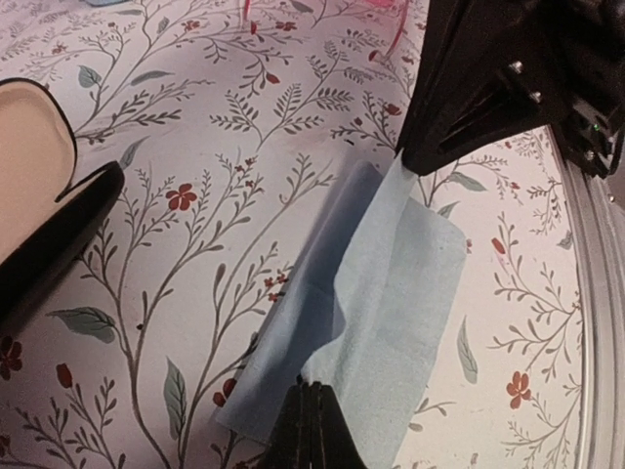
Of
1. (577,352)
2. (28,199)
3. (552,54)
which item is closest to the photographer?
(552,54)

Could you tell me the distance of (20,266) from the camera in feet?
0.215

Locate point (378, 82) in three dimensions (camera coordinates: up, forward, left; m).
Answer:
(0.104, 0.217, -0.049)

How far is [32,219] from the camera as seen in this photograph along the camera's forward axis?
0.108m

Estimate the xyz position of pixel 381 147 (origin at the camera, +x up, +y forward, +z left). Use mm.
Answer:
(47, 183, -41)

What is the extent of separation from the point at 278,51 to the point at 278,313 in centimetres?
18.0

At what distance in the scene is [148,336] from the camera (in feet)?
0.359

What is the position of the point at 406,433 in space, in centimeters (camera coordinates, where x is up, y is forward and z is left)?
(-8.0, 11.1, -3.8)

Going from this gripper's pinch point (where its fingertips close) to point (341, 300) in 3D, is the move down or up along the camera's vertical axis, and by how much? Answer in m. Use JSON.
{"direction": "up", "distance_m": 0.025}

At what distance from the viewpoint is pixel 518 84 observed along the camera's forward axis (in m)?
0.103

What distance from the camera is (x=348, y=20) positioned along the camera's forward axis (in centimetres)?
26.2

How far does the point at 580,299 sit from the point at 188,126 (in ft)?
0.851

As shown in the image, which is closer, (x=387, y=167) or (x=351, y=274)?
(x=351, y=274)

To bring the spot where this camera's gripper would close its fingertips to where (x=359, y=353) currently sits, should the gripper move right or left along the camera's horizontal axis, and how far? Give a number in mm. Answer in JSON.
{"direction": "right", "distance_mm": 19}

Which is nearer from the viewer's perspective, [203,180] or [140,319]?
[140,319]

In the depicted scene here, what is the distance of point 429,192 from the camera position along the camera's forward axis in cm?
17.4

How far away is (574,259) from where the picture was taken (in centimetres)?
18.0

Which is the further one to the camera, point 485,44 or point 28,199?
point 28,199

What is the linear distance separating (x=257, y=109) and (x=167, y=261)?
99 mm

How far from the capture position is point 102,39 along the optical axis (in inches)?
7.39

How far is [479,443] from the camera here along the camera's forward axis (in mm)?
112

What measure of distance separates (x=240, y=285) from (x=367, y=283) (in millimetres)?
50

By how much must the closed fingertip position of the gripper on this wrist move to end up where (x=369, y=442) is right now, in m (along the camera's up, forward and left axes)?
(-0.028, 0.013, -0.022)

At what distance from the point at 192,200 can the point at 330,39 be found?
7.10 inches

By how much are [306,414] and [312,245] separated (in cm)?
7.8

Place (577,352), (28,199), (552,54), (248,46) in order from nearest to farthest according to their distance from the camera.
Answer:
(552,54) → (28,199) → (577,352) → (248,46)

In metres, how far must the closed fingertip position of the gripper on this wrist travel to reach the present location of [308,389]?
0.008
